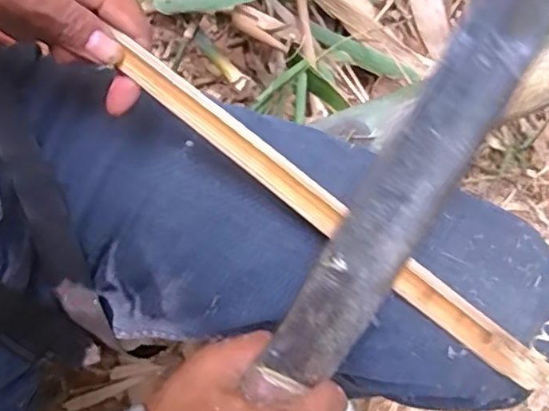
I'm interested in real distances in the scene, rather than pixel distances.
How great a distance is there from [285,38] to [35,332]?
1.431 feet

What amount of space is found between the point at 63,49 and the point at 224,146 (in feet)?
0.305

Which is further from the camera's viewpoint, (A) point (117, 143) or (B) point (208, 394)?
(A) point (117, 143)

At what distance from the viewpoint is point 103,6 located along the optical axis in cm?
30.6

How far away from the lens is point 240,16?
691 millimetres

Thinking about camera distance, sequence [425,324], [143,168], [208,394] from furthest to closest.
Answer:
1. [143,168]
2. [425,324]
3. [208,394]

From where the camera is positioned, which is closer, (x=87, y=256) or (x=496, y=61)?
(x=496, y=61)

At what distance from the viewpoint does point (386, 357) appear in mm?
355

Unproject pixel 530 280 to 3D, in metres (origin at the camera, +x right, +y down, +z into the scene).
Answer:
(0.139, 0.041, 0.337)

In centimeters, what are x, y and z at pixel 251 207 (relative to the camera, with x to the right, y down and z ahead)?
(-1.3, 0.1, 36.2)

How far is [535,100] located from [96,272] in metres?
0.467

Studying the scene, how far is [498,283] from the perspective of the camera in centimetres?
33.3

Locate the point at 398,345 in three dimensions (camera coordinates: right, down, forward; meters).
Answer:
(0.069, 0.077, 0.348)

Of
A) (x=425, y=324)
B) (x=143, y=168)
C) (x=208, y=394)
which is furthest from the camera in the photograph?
(x=143, y=168)

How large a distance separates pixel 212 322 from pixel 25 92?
184 mm

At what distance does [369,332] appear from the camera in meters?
0.356

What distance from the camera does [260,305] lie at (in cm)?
36.6

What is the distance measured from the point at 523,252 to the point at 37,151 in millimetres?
288

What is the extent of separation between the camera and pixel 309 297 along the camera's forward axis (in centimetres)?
30.9

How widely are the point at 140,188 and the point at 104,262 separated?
52 mm

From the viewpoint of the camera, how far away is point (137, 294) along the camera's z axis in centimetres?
40.0

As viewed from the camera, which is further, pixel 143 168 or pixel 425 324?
pixel 143 168

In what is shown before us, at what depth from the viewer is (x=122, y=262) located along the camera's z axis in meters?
0.391
